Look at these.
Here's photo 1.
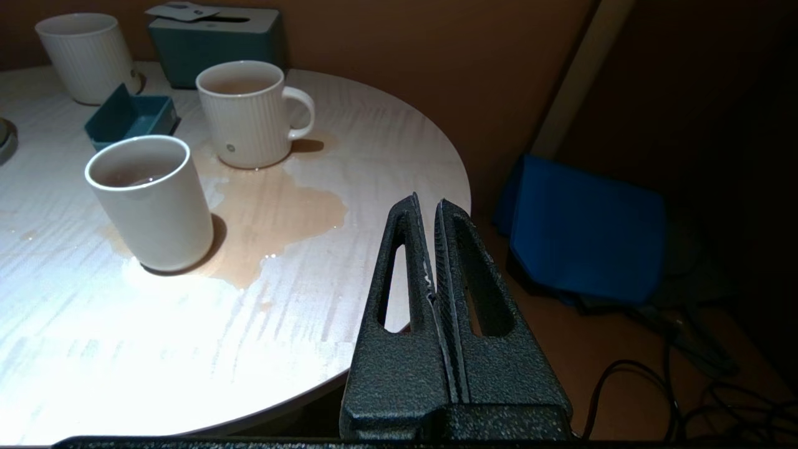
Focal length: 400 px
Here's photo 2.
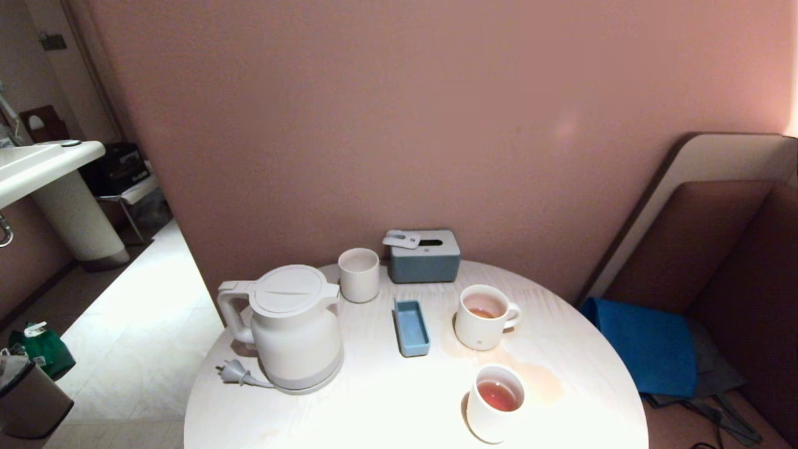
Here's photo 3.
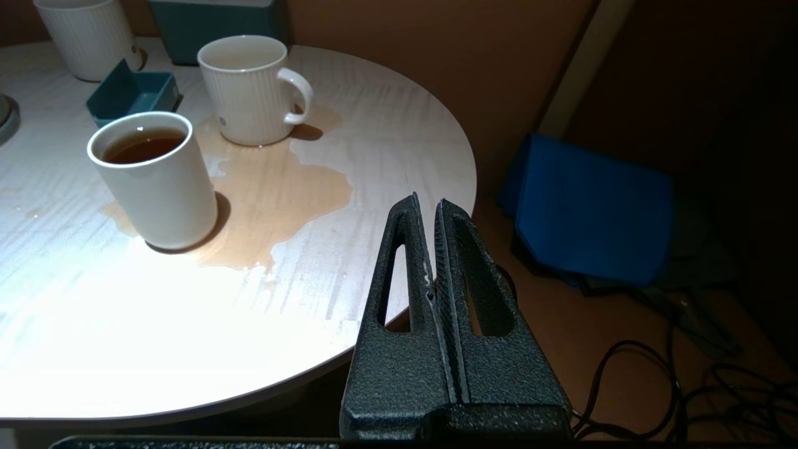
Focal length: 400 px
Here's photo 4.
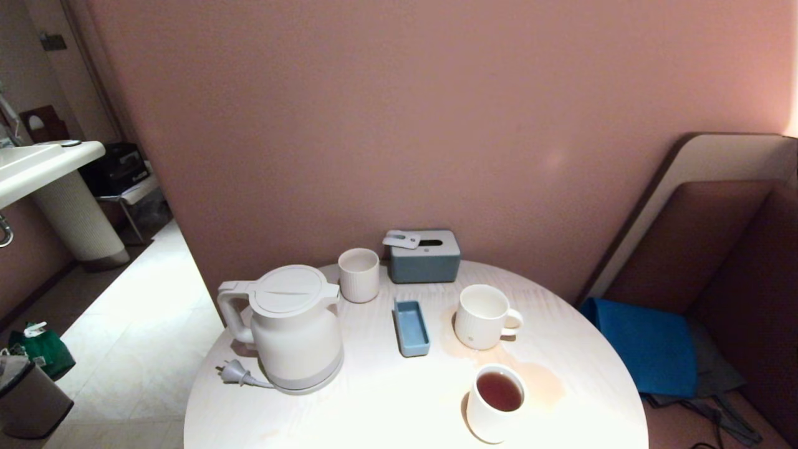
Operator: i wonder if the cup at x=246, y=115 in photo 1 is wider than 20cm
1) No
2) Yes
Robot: 1
